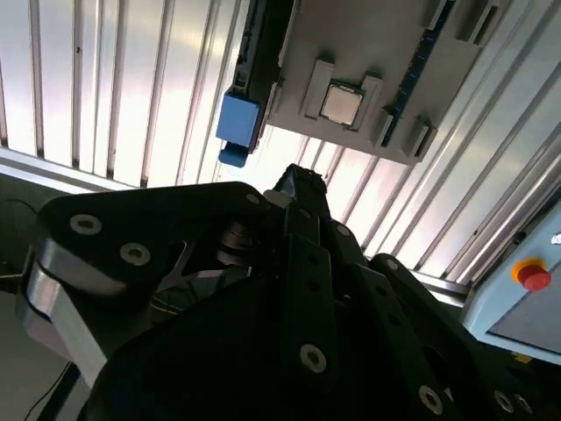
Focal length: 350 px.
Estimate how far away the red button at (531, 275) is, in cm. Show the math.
True size ≈ 3.0 cm
Edge pixels: (524, 267), (544, 288)
Apparent size = √((544 - 524)² + (288 - 267)²) = 29 px
Distance = focal length · true size / apparent size = 350 · 3.0 / 29 = 36.2 cm
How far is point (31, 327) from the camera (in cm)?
8.2
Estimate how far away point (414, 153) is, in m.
0.340
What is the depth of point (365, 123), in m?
0.341
